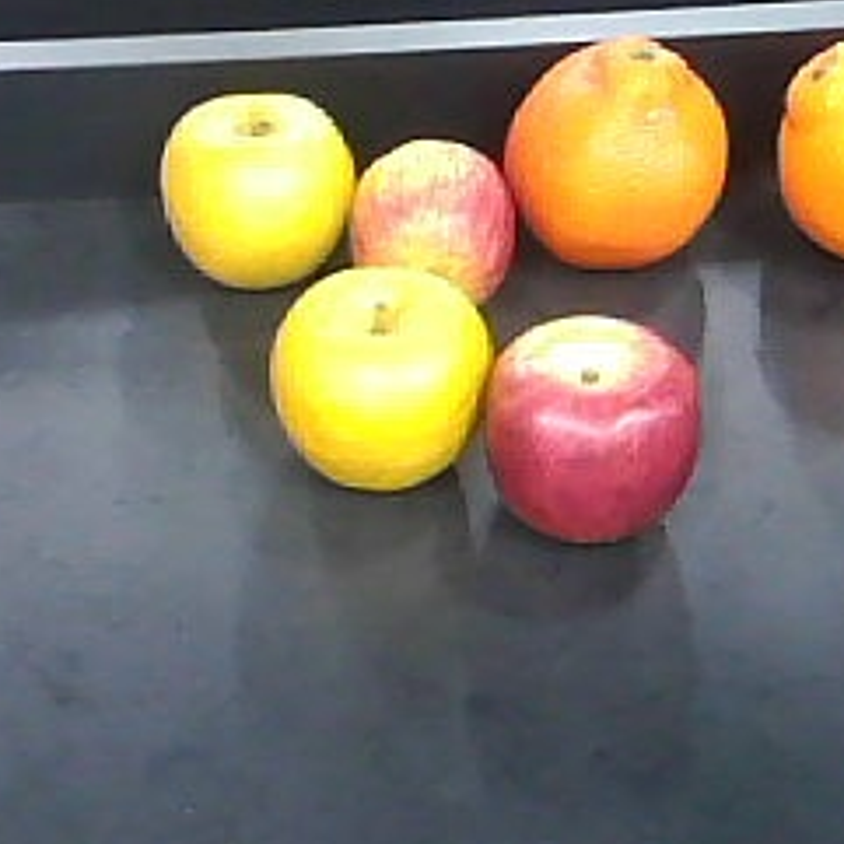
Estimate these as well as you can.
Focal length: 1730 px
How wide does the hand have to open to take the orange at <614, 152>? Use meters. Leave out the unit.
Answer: 0.088
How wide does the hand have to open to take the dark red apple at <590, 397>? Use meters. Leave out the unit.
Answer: 0.073
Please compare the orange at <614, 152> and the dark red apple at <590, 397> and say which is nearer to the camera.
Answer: dark red apple
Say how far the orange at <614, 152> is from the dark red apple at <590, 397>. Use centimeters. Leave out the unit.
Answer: 14.8
